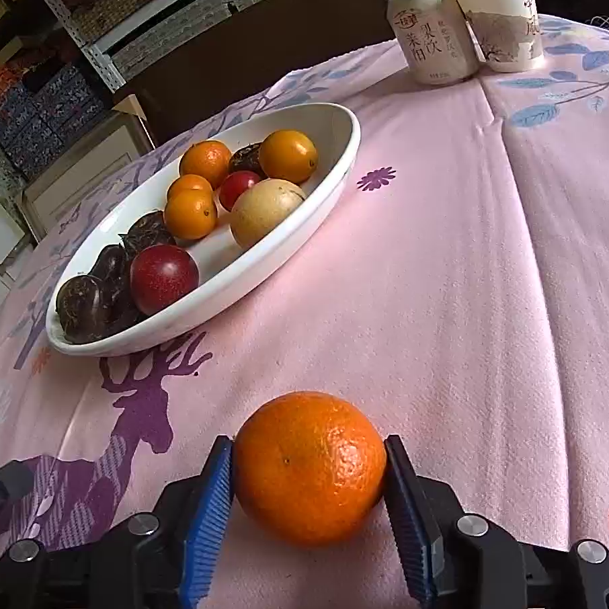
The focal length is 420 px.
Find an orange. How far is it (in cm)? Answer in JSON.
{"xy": [308, 456], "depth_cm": 10.0}
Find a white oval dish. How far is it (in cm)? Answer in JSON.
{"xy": [230, 271], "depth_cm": 17.1}
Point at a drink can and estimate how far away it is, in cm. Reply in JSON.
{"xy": [425, 16], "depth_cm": 24.6}
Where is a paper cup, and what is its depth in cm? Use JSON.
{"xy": [510, 43], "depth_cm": 23.5}
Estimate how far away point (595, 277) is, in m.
0.126
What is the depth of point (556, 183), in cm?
16.3
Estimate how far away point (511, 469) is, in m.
0.106
